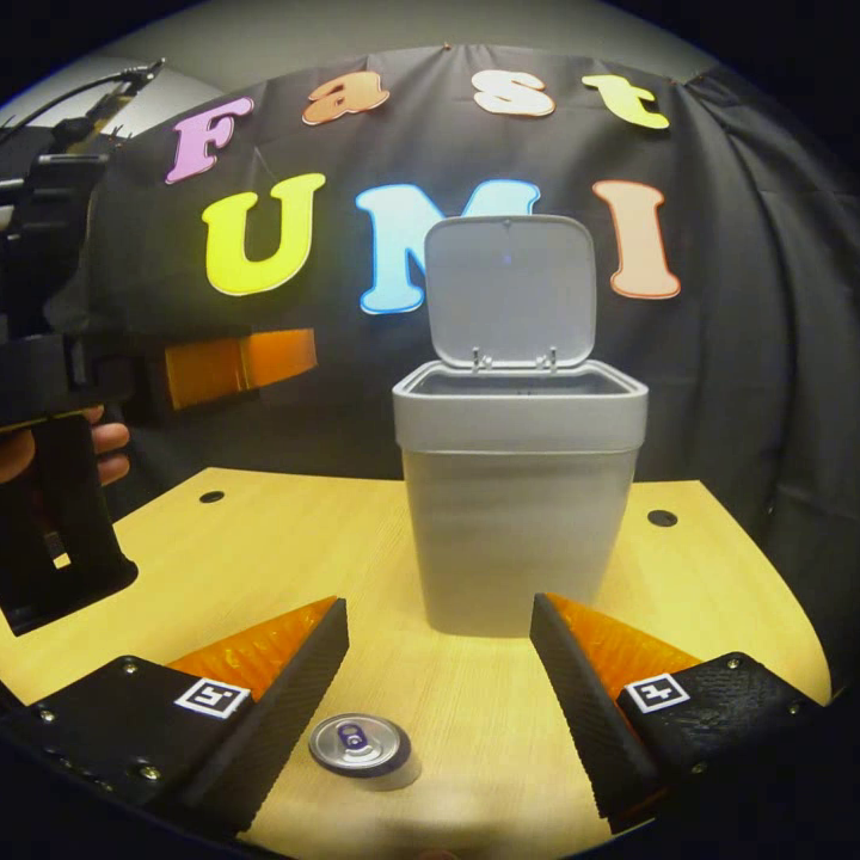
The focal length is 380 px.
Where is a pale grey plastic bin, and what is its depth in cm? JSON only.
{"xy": [517, 416], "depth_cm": 25.3}
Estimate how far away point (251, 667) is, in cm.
8.3
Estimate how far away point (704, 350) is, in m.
0.622
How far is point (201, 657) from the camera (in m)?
0.080
